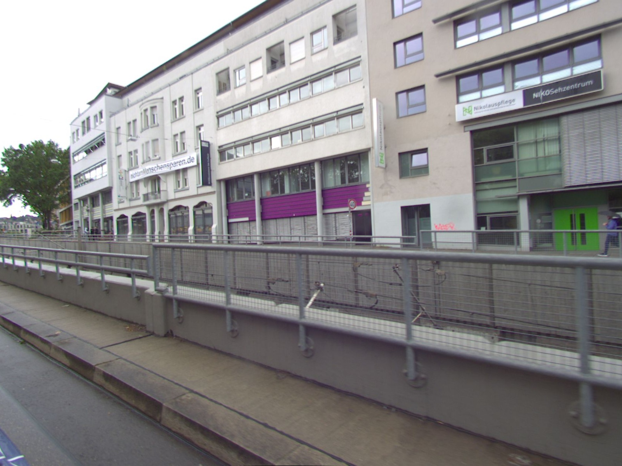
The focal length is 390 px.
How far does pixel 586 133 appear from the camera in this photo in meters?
18.8

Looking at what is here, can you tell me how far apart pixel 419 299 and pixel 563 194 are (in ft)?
46.5

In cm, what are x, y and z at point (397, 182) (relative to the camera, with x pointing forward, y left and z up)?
(2405, -529, 303)

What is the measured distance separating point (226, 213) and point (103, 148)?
24209mm

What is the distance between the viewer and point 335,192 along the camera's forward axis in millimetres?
27791

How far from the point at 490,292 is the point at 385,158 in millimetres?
15562

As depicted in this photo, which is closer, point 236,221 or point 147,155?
point 236,221

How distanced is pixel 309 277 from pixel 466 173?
499 inches

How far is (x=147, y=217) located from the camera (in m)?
42.0

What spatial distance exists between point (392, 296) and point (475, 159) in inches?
532

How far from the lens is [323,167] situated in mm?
28853

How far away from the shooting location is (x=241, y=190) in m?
36.8

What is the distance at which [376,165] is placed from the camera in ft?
77.0

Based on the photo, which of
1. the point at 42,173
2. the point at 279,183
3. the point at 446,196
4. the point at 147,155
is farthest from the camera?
the point at 42,173

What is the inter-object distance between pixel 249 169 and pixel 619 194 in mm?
23780

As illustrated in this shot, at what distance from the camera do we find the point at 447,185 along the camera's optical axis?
2233 cm

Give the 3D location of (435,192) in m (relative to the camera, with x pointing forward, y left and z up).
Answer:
(22.74, -7.18, 2.30)

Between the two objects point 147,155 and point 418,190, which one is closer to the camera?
point 418,190

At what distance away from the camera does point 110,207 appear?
49.9 meters

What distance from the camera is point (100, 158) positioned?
48.6 metres

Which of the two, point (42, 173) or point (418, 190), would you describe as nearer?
point (418, 190)

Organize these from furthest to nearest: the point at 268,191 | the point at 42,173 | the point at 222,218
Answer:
the point at 42,173
the point at 222,218
the point at 268,191

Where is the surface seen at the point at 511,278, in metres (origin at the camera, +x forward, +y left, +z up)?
(9.68, -4.86, -1.08)
